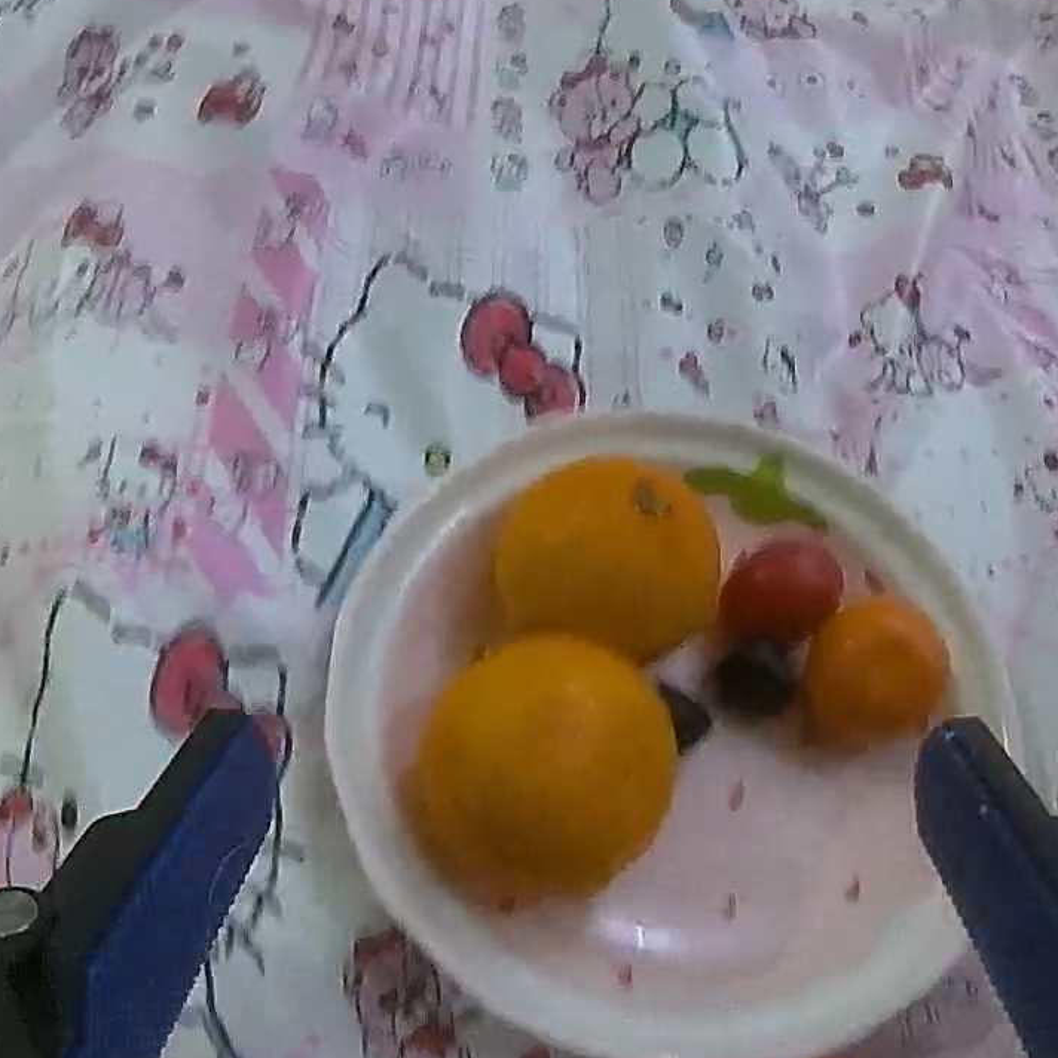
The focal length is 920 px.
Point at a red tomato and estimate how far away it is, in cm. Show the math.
Position in the image: (779, 589)
Opposite edges: (781, 538), (781, 644)
Span in pixels = 644 - 538 = 106 px
Physical span ≈ 3.2 cm
Depth = focal length * physical span / span in pixels = 920 * 3.2 / 106 = 27.8 cm
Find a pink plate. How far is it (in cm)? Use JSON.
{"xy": [788, 911], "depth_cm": 23.5}
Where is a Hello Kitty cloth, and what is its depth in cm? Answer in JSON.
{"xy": [407, 106], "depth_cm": 36.0}
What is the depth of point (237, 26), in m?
0.344
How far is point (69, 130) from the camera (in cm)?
29.9
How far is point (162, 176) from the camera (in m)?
0.301
